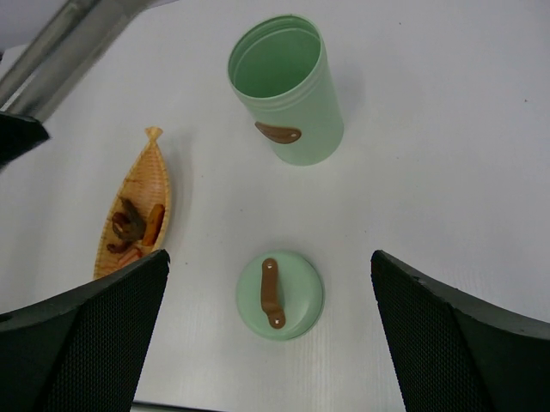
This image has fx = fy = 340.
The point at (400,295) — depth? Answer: ~0.112 m.
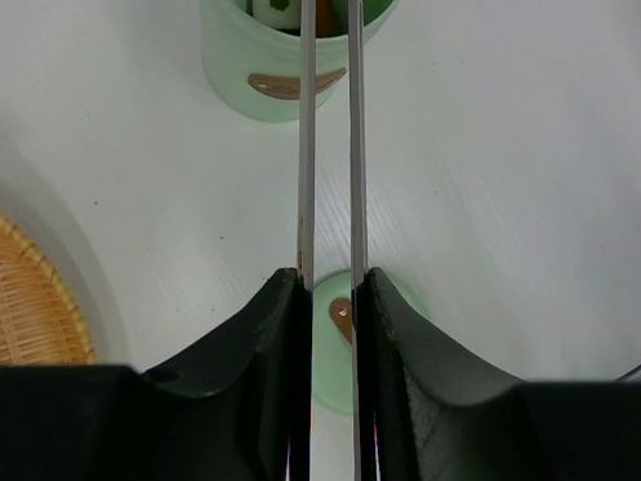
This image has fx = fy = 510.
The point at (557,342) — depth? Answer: ~0.420 m.
